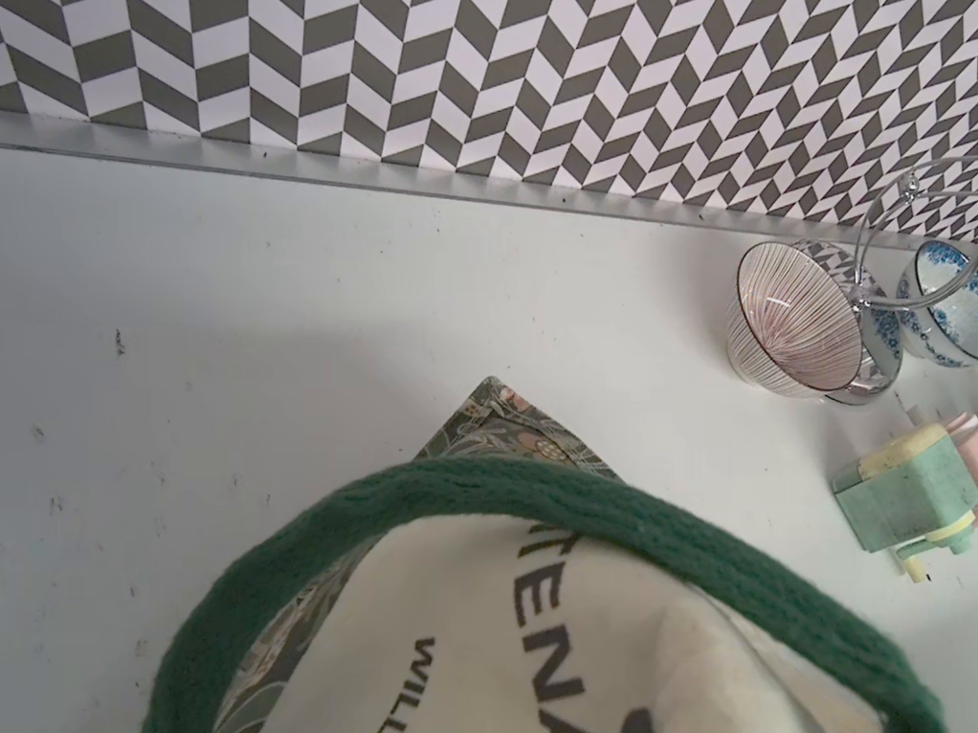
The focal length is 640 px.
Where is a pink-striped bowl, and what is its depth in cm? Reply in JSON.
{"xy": [794, 328], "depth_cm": 54.1}
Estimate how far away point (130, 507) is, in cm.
29.7
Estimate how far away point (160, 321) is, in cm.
33.9
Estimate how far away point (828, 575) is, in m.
0.49
